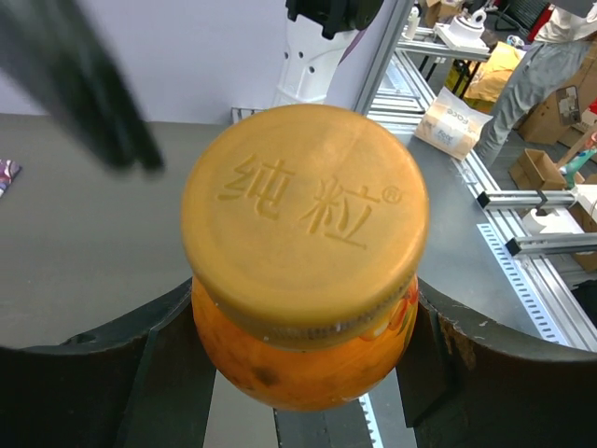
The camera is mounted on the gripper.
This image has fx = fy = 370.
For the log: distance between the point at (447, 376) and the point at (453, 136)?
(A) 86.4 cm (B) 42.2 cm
A
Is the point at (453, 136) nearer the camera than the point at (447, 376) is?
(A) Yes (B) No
B
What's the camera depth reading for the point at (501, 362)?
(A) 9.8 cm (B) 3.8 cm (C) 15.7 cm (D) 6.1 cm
D
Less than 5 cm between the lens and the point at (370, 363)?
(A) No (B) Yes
A
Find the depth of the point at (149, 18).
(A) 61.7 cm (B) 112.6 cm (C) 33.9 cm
A
